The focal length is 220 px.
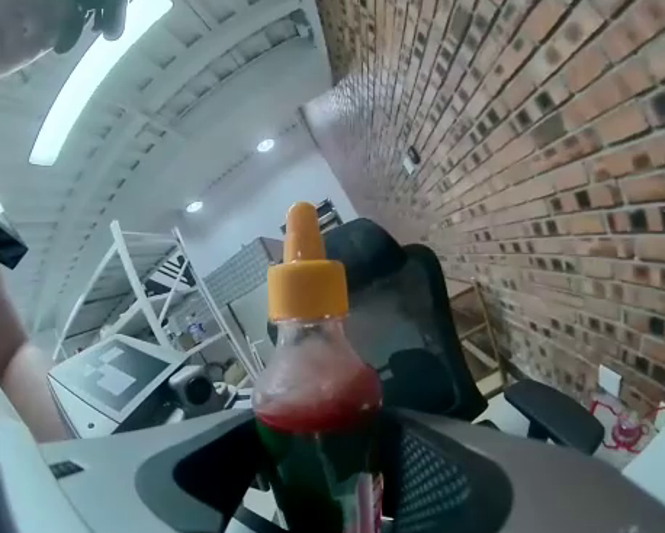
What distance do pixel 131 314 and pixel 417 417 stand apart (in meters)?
1.658

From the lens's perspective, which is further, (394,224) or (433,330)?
(394,224)

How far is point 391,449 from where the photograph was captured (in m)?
0.081

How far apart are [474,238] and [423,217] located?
56.2cm

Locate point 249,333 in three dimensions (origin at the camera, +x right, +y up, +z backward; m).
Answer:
(-1.147, -0.900, -2.780)

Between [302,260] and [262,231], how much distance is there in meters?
4.798

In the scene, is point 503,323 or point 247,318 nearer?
point 503,323

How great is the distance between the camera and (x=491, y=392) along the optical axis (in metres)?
0.928

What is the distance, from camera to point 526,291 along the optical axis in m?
0.715

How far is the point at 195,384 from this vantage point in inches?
4.36

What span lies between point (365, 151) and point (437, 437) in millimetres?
2234

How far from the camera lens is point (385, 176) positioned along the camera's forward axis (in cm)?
181.6

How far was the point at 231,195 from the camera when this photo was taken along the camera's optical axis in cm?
476.0

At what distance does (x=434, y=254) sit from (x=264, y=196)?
468.7 centimetres

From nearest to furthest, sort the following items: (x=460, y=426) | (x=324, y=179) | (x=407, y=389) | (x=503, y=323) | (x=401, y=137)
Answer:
1. (x=460, y=426)
2. (x=407, y=389)
3. (x=503, y=323)
4. (x=401, y=137)
5. (x=324, y=179)

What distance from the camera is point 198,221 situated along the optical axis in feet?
15.646

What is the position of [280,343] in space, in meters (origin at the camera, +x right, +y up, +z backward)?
(-0.023, -0.034, -0.092)

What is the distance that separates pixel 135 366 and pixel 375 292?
0.527 metres

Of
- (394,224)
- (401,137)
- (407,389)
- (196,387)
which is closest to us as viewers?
(196,387)

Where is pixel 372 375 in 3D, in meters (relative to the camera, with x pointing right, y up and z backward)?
(0.019, -0.049, -0.090)

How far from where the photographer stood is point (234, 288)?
2854 mm

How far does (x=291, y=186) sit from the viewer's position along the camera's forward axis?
180.86 inches
